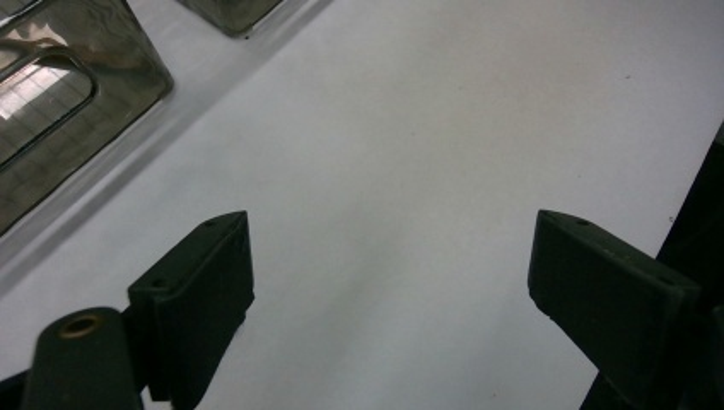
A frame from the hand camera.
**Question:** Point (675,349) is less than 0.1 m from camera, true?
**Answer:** Yes.

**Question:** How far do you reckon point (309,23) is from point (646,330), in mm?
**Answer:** Looks like 230 mm.

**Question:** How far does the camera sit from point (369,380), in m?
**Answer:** Depth: 0.168 m.

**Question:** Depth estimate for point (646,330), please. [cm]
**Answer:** Depth: 6.5 cm.

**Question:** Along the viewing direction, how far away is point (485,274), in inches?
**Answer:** Estimated at 7.4 in.

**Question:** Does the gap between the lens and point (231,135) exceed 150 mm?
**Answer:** Yes.

